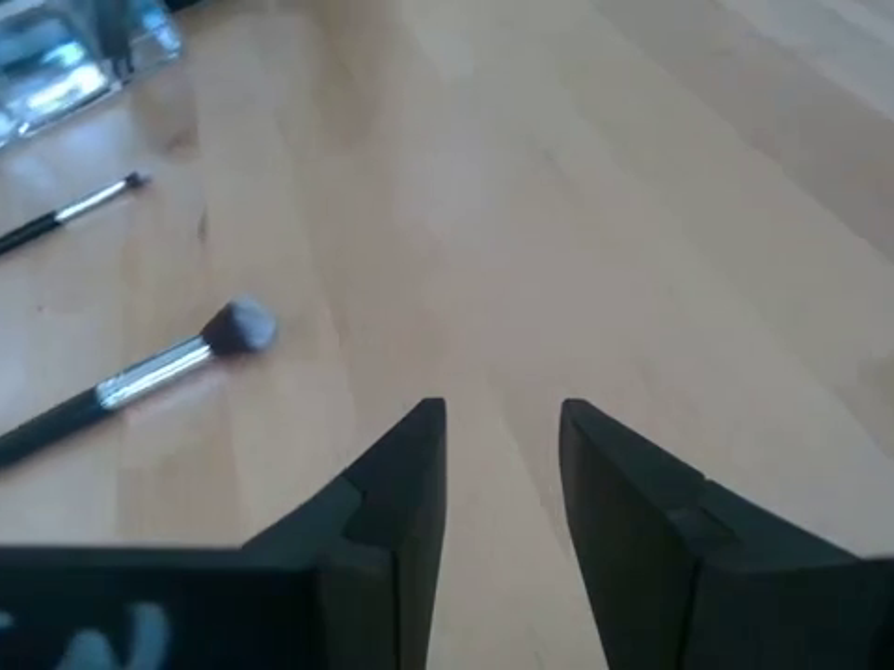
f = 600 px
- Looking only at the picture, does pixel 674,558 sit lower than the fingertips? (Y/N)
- Y
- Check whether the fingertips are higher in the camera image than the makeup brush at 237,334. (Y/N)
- N
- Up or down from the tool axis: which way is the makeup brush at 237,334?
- down
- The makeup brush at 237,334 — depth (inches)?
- about 9.4 in
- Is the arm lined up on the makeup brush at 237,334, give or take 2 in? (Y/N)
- N
